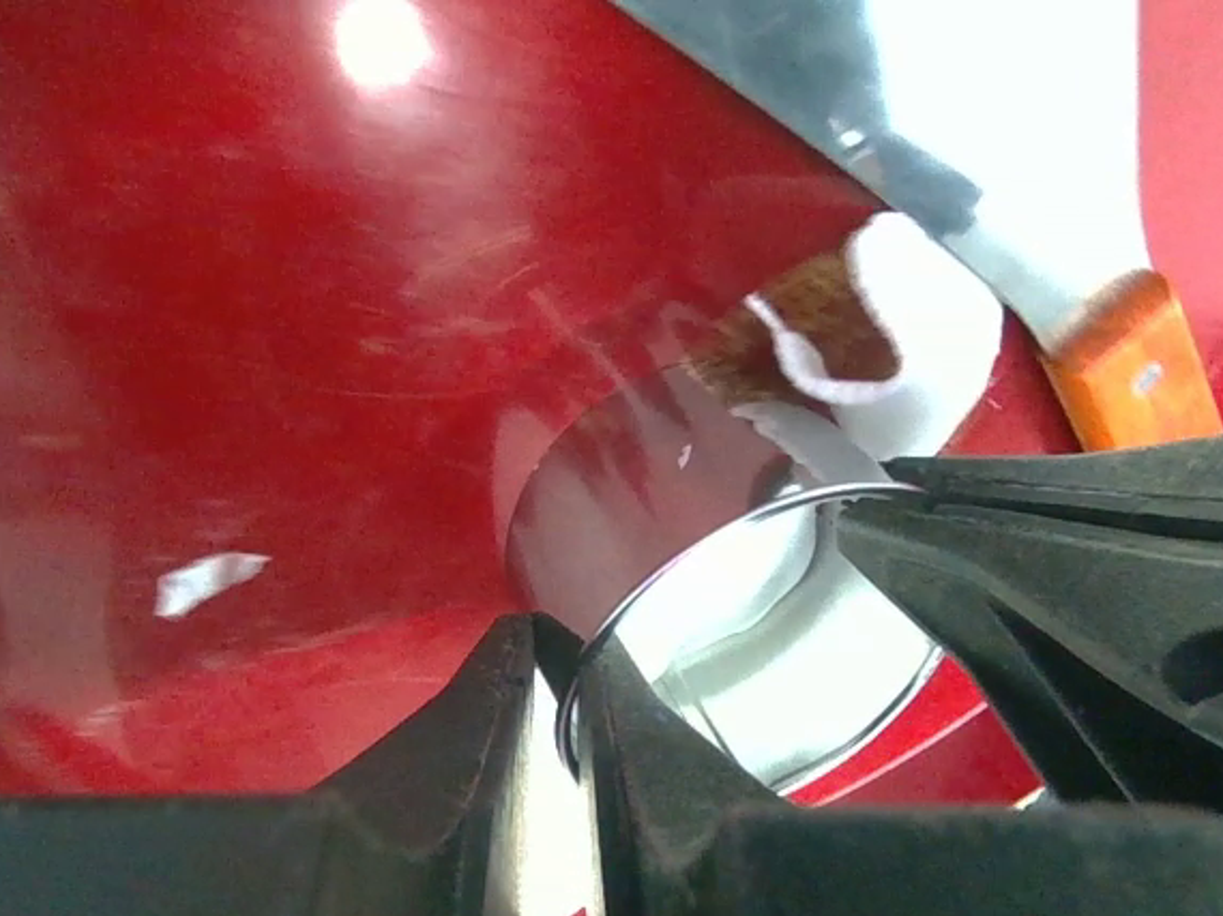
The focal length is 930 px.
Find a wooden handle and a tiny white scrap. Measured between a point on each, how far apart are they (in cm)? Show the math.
Wooden handle: at (1127, 374), depth ≈ 16.1 cm
Tiny white scrap: at (224, 569), depth ≈ 13.3 cm
Offset across the image ≈ 15.1 cm
Depth offset = 16.1 - 13.3 = 2.8 cm
Straight-line distance = √(offset across the image² + depth offset²) = √(15.1² + 2.8²) = 15.4 cm
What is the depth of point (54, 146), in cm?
9.2
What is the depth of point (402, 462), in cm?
13.3
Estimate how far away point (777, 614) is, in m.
0.165
